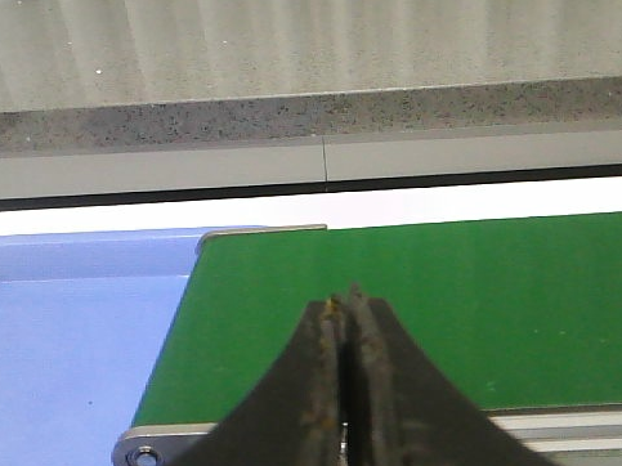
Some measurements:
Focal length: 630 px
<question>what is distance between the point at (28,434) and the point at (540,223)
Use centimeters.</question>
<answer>30.8</answer>
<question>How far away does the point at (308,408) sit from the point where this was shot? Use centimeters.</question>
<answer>8.0</answer>
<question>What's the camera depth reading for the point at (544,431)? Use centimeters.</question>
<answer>24.8</answer>
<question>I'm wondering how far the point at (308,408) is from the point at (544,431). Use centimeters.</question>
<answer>19.9</answer>
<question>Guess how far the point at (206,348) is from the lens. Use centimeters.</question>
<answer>30.5</answer>
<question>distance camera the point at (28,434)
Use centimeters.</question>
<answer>35.9</answer>
